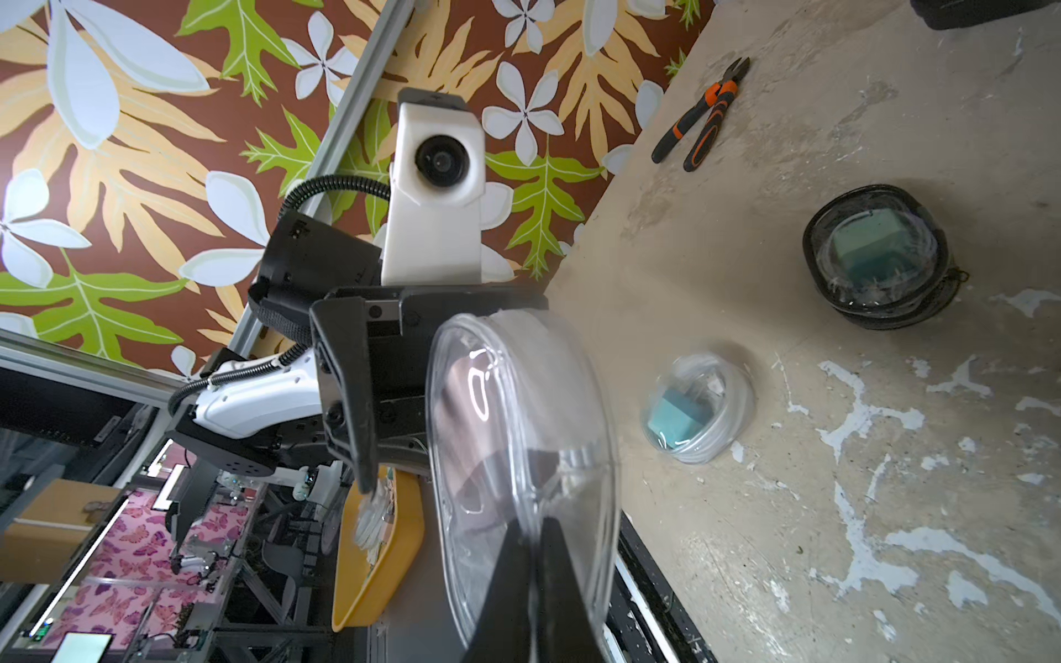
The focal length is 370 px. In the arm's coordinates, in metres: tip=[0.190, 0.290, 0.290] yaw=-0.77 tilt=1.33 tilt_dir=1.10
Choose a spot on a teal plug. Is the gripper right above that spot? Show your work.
Teal plug: at (673, 417)
Going straight down, the gripper lands at: (878, 629)
Error right in the image ≈ -0.075 m
Error up in the image ≈ 0.155 m
Image right, in the arm's axes = (cos(yaw), sin(yaw)) = (cos(-0.77), sin(-0.77)) = (0.718, -0.696)
Image up, in the arm's axes = (-sin(yaw), cos(yaw)) = (0.696, 0.718)
Move = error right × image right + error up × image up = -0.075 × (0.718, -0.696) + 0.155 × (0.696, 0.718) = (0.054, 0.163) m
Goal = tip + move = (0.190, 0.290) + (0.054, 0.163) = (0.244, 0.453) m
Length of the move = √(0.054² + 0.163²) = 0.172 m
Lined up (within 0.02 m)? 0.172 ≥ 0.02, so no
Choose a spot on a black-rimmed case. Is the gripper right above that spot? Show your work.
Black-rimmed case: at (877, 258)
Going straight down, the gripper lands at: (878, 629)
Error right in the image ≈ 0.113 m
Error up in the image ≈ 0.196 m
Image right, in the arm's axes = (cos(yaw), sin(yaw)) = (cos(-0.77), sin(-0.77)) = (0.718, -0.696)
Image up, in the arm's axes = (-sin(yaw), cos(yaw)) = (0.696, 0.718)
Move = error right × image right + error up × image up = 0.113 × (0.718, -0.696) + 0.196 × (0.696, 0.718) = (0.218, 0.062) m
Goal = tip + move = (0.190, 0.290) + (0.218, 0.062) = (0.408, 0.352) m
Length of the move = √(0.218² + 0.062²) = 0.227 m
Lined up (within 0.02 m)? 0.227 ≥ 0.02, so no
